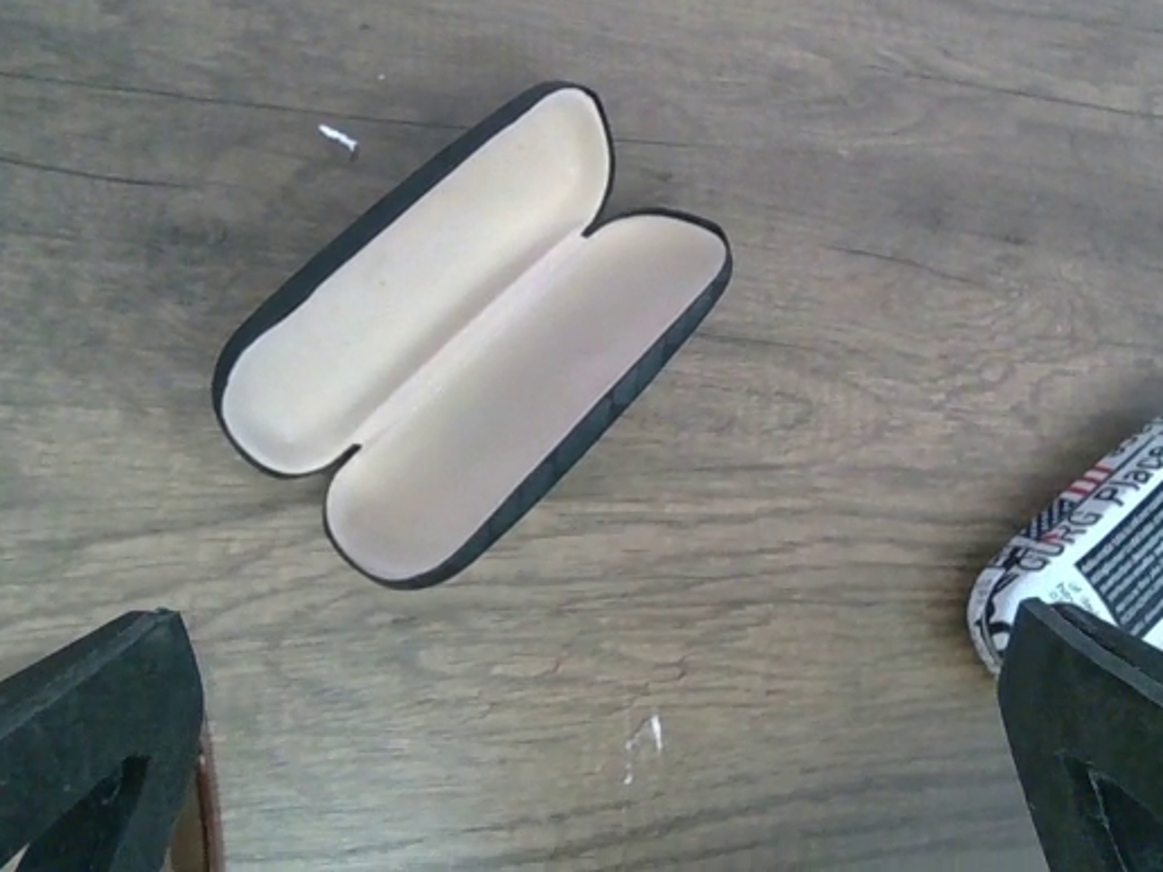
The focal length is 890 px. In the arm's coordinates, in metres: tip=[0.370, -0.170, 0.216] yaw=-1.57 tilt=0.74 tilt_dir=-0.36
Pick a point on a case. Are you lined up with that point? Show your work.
Case: pixel (447, 354)
Spot straight below the gripper: (407, 599)
Gap right in the picture ≈ 0.009 m
Gap up in the picture ≈ 0.080 m
Picture right, in the arm's axes = (cos(yaw), sin(yaw)) = (cos(-1.57), sin(-1.57)) = (0.001, -1.000)
Picture up, in the arm's axes = (-sin(yaw), cos(yaw)) = (1.000, 0.001)
Move = gap right × picture right + gap up × picture up = 0.009 × (0.001, -1.000) + 0.080 × (1.000, 0.001) = (0.080, -0.009) m
New position = tip + move = (0.370, -0.170) + (0.080, -0.009) = (0.450, -0.179) m
Length of the move = √(0.080² + (-0.009)²) = 0.081 m
Lined up (within 0.02 m)? 0.081 ≥ 0.02, so no
